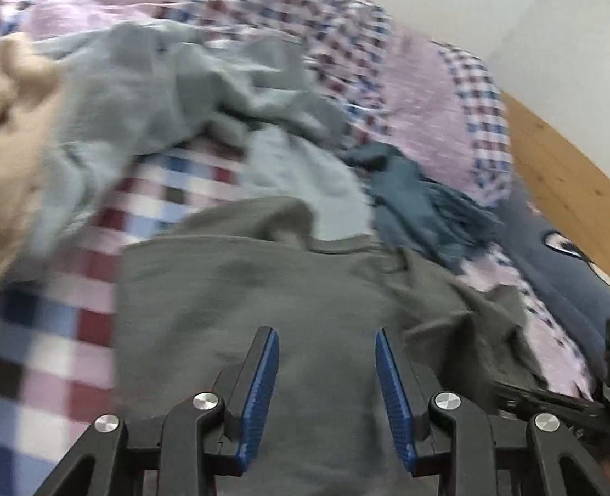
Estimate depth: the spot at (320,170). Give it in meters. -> In this image, the depth of the spot at (320,170) is roughly 0.412 meters.
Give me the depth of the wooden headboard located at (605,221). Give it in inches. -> Relative to the camera, the wooden headboard located at (605,221) sits at a depth of 29.7 inches.
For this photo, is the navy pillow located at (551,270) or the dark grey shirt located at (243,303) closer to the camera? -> Of the navy pillow located at (551,270) and the dark grey shirt located at (243,303), the lower depth value goes to the dark grey shirt.
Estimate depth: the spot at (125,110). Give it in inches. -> From where the picture was taken, the spot at (125,110) is about 9.4 inches away.
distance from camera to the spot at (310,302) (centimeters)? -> In this image, the depth of the spot at (310,302) is roughly 20.2 centimeters.
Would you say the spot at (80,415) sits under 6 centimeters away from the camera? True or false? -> False.
